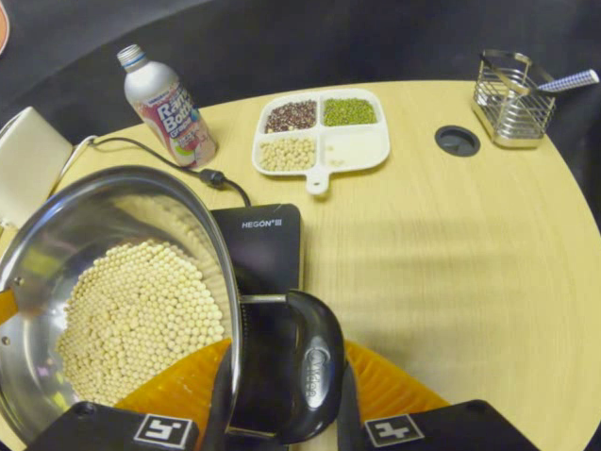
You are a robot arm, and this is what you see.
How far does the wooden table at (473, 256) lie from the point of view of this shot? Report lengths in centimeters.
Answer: About 22.2 cm.
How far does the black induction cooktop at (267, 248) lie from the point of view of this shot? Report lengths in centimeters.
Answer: About 22.6 cm.
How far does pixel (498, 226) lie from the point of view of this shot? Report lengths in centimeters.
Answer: About 22.8 cm.
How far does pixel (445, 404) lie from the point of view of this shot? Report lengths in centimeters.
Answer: About 7.6 cm.
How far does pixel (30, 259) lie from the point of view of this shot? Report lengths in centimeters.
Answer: About 19.2 cm.
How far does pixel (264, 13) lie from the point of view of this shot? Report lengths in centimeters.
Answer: About 36.9 cm.
